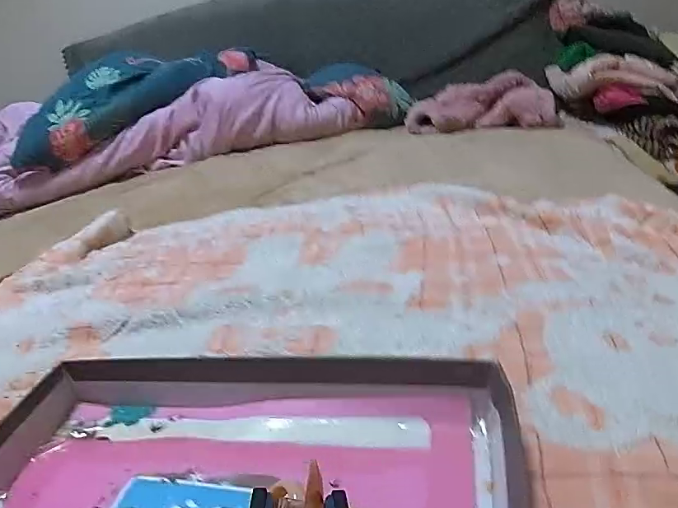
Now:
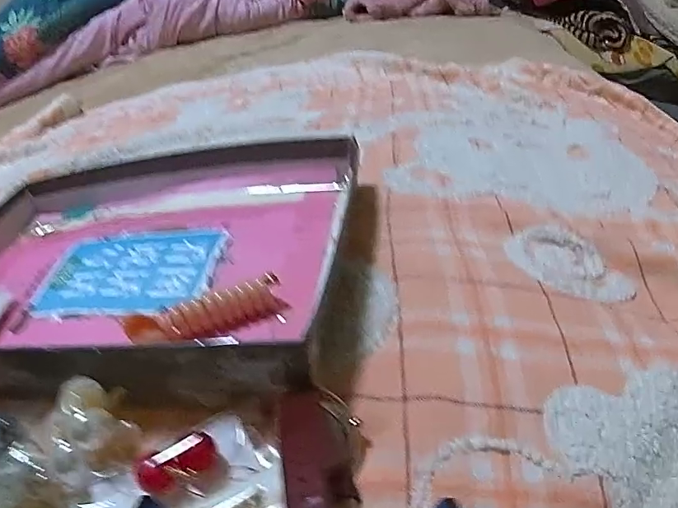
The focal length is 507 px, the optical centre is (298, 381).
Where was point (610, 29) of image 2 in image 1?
[673, 136]
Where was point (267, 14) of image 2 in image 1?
[326, 122]
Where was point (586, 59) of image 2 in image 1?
[653, 172]
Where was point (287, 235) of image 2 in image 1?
out of view
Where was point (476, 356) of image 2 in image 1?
out of view
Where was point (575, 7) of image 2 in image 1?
[638, 113]
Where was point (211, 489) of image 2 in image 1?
out of view
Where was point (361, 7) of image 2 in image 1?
[425, 118]
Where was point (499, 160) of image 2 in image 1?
[645, 371]
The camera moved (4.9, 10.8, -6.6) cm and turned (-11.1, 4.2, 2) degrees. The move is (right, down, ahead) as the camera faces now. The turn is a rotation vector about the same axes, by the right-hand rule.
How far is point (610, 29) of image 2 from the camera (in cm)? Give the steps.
Match in image 1: (673, 136)
Lens distortion: too large to triangulate
Depth by eye ~ 97.8 cm
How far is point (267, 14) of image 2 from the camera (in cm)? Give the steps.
Match in image 1: (326, 122)
Lens distortion: too large to triangulate
Depth by eye ~ 118.2 cm
